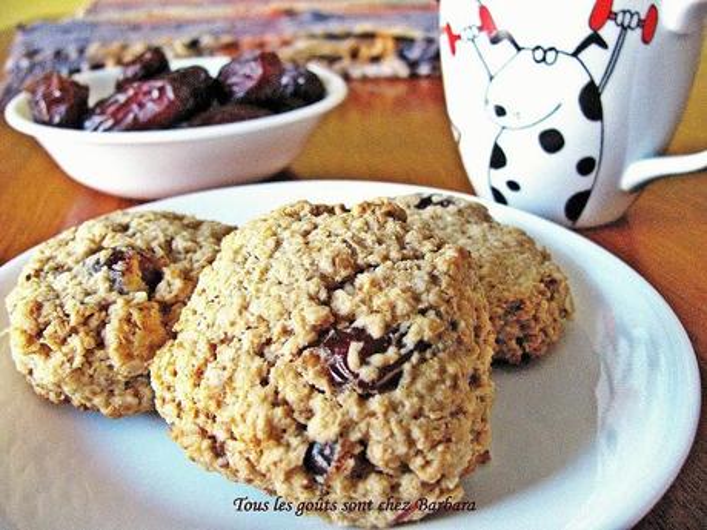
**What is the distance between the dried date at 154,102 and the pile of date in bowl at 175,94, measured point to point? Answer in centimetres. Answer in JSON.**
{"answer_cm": 0.8}

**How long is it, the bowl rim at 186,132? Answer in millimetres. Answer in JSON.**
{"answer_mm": 116}

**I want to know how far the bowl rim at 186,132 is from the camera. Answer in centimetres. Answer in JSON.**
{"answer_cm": 40.7}

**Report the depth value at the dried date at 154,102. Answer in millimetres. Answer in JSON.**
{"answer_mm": 421}

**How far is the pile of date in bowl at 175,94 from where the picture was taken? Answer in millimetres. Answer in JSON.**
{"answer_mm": 423}

